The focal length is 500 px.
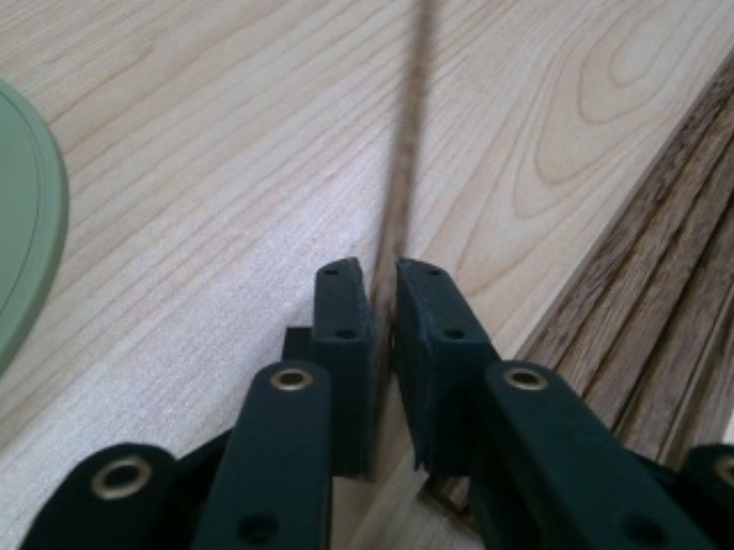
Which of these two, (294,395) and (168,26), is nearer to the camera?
(294,395)

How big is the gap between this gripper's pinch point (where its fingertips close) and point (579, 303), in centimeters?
5.0

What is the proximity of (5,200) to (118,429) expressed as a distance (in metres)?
0.069

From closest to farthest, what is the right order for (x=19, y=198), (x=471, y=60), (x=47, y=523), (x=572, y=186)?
(x=47, y=523), (x=19, y=198), (x=572, y=186), (x=471, y=60)

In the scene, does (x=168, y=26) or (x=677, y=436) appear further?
(x=168, y=26)

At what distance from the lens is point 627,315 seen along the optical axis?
12.1cm

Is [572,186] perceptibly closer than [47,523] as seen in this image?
No

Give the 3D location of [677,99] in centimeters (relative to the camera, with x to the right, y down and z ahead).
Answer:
(9.6, -5.5, 16.2)

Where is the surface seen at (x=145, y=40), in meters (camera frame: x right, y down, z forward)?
(-0.075, -0.079, 0.162)

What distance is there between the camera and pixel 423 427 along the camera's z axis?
0.079 metres

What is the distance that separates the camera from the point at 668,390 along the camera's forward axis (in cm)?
11.2

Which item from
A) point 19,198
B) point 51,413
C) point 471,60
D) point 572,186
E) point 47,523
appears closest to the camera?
point 47,523

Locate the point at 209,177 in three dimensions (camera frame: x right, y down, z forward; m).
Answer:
(-0.043, -0.027, 0.134)

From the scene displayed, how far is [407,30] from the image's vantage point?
0.172 metres

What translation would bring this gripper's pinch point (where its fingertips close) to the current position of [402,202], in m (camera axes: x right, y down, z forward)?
(0.009, -0.027, 0.020)

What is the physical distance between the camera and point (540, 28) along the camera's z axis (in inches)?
6.98

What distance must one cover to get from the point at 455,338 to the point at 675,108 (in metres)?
0.131

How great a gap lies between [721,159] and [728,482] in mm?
122

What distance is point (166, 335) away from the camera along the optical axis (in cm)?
11.0

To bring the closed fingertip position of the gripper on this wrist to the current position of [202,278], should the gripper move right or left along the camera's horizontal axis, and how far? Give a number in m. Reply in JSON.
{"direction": "left", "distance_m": 0.040}

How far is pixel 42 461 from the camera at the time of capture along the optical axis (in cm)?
9.4

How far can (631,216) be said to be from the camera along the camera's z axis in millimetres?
136

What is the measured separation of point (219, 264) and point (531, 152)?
0.305 ft

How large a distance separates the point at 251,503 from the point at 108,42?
16.8 cm

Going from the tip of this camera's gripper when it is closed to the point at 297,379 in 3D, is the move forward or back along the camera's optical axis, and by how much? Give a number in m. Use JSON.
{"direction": "back", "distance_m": 0.043}

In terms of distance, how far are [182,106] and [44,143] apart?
40mm

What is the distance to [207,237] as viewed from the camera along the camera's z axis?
0.124 m
